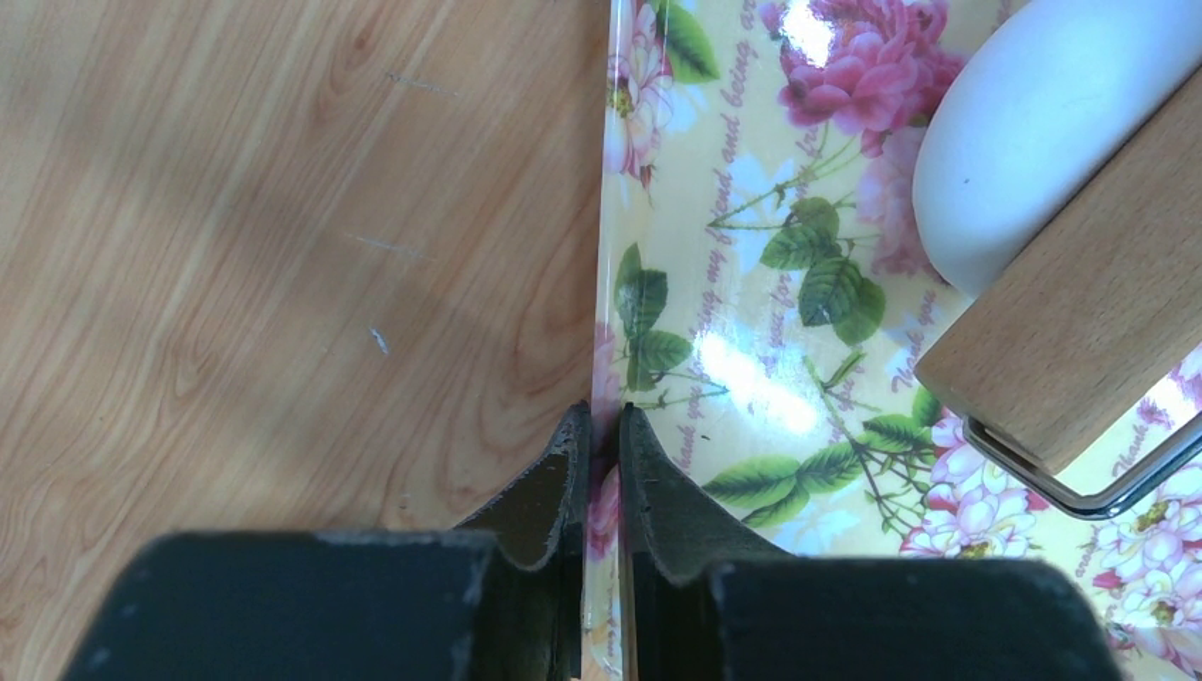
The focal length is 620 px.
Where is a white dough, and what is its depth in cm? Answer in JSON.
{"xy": [1034, 128], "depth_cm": 10.6}
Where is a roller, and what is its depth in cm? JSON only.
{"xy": [1092, 307], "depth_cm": 9.8}
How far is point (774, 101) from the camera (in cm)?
12.7
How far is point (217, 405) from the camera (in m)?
0.148
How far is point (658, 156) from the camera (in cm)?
13.0
